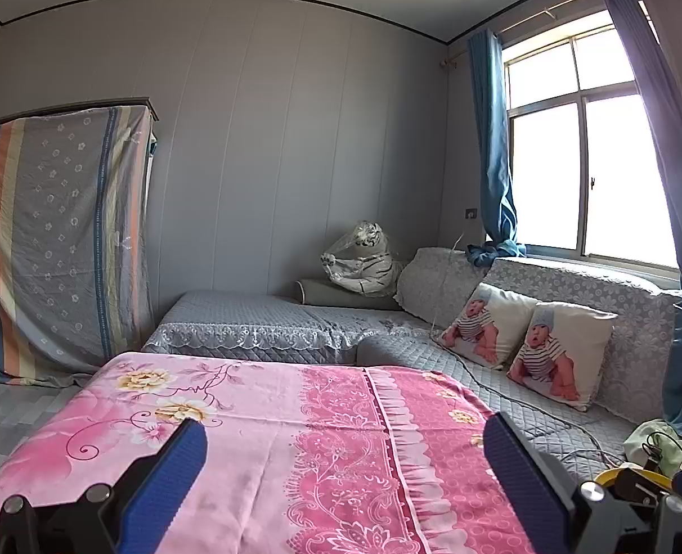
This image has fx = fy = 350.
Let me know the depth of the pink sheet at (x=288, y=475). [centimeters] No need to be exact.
35 centimeters.
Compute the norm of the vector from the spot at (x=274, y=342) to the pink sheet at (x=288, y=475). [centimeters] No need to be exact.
116 centimeters.
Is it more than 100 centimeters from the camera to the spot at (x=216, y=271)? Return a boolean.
True
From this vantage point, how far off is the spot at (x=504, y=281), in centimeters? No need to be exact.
165 centimeters.
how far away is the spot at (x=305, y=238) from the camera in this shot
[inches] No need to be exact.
99 inches.
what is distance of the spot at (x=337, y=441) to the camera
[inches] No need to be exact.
17 inches.
